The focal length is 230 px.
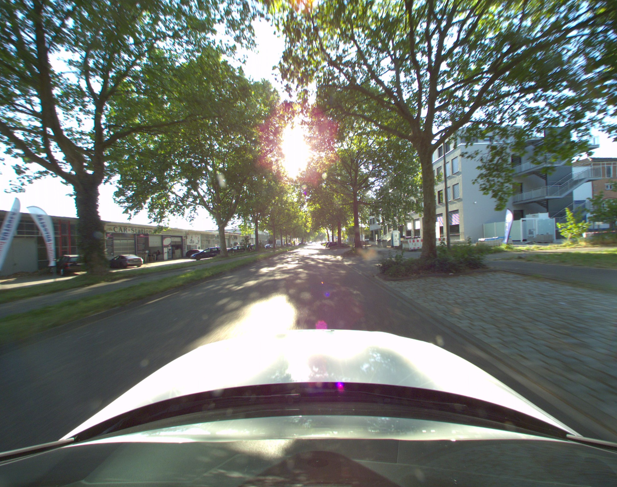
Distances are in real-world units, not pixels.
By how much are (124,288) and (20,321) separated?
340cm

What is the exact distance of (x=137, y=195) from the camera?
67.5 feet

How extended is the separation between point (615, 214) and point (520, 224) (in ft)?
21.5

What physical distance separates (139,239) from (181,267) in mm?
23275

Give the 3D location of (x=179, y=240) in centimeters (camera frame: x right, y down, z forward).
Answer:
(-2364, -55, 4295)

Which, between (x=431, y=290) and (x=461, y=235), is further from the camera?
(x=461, y=235)

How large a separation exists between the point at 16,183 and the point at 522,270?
22.8 m

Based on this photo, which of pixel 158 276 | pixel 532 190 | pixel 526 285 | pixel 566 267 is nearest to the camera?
pixel 526 285

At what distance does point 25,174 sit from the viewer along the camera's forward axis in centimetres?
1226

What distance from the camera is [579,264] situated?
807 cm

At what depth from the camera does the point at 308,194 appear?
25.4 metres

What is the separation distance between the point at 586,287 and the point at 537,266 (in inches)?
135

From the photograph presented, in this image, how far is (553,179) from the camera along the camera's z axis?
24.6 meters

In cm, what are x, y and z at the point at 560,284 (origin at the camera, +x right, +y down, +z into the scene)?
(670, 108, 605)

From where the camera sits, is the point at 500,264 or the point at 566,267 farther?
the point at 500,264

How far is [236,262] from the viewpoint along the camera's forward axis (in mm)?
16831

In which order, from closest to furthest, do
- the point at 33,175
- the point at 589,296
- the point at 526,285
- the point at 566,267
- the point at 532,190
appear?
the point at 589,296
the point at 526,285
the point at 566,267
the point at 33,175
the point at 532,190

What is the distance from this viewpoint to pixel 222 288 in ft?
27.8

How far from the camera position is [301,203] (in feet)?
148

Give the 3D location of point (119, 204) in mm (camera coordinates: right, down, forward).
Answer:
(-15187, -3096, 18827)

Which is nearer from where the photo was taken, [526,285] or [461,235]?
[526,285]

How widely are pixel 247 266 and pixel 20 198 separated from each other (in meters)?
11.0

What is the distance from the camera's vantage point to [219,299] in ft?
21.5
